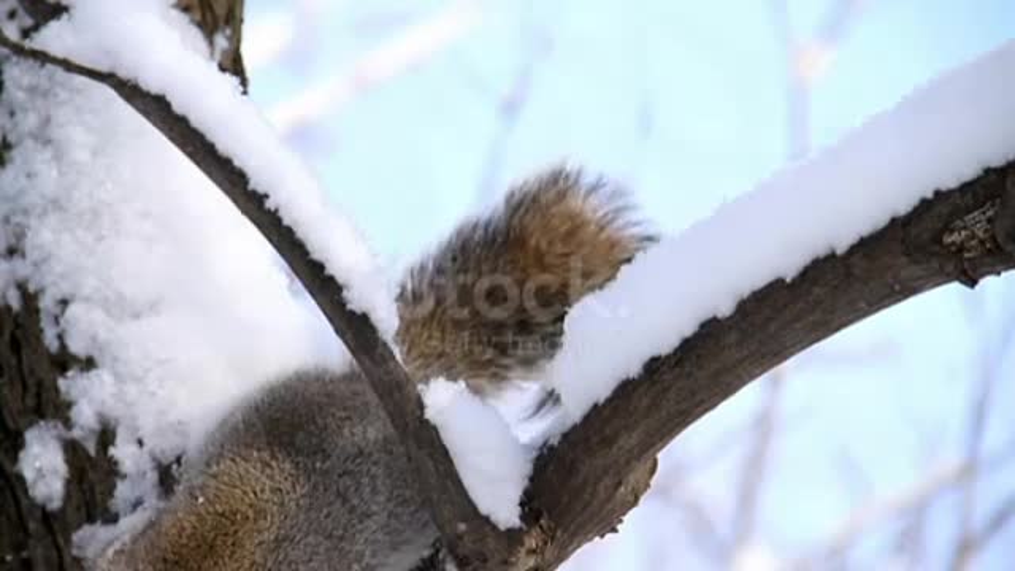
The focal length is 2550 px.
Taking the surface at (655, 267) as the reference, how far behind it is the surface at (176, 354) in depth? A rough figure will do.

1 ft.

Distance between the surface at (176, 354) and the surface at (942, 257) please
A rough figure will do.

2 ft.

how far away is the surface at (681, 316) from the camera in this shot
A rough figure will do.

5 ft.

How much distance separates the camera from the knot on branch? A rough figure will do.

4 ft.

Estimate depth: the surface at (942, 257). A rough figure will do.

4 ft.

